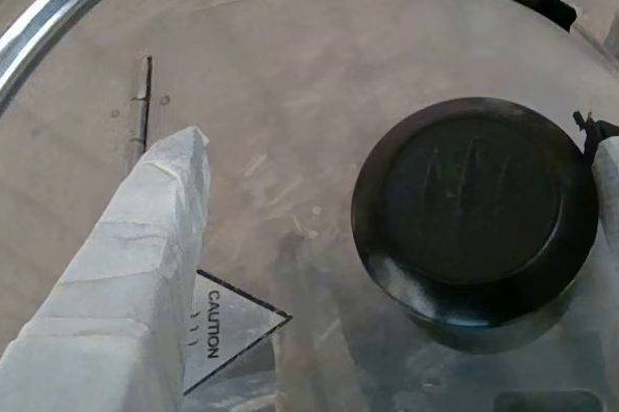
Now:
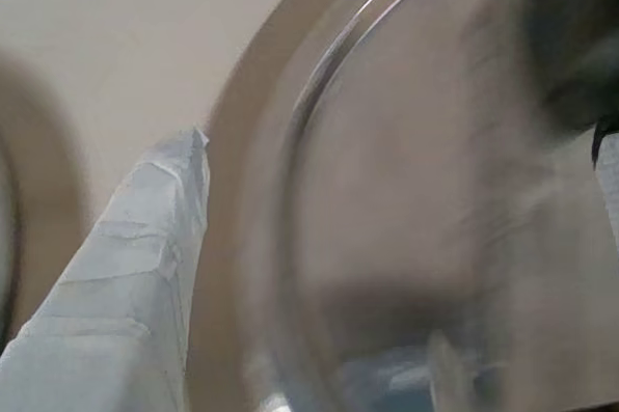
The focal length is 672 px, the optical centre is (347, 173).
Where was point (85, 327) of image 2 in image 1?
on the gripper
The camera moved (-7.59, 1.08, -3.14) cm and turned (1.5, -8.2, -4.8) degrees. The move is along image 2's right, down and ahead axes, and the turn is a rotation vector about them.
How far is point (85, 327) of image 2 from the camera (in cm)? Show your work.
Match in image 1: it moves with the camera, so can't triangulate
Estimated depth ≈ 7.8 cm
